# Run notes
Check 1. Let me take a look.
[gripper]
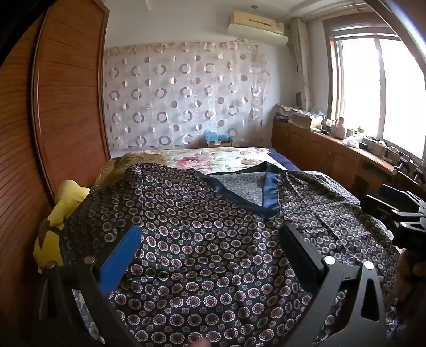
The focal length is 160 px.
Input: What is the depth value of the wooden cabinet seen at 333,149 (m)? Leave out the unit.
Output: 1.22
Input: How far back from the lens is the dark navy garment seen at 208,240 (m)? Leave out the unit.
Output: 0.25
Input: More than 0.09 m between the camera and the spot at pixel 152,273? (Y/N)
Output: Y.
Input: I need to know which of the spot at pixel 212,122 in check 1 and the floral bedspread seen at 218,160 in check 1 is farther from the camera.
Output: spot at pixel 212,122 in check 1
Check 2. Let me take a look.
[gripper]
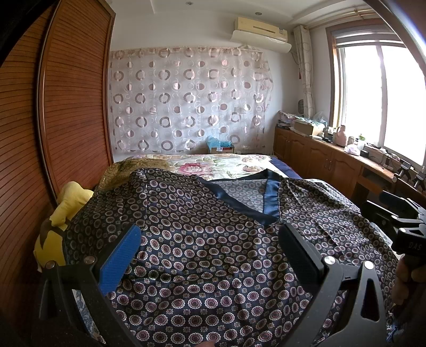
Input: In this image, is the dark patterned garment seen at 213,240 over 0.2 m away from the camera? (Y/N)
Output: Y.
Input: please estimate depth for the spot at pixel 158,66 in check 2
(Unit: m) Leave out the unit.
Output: 1.65
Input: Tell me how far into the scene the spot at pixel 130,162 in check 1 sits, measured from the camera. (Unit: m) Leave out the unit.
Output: 0.39
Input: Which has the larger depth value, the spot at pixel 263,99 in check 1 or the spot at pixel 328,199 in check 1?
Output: spot at pixel 263,99 in check 1
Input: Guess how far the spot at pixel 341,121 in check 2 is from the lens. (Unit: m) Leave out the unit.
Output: 1.46
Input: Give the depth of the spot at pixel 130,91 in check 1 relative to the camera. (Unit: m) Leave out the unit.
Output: 1.70
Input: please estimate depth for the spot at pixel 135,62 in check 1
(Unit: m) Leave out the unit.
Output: 1.53
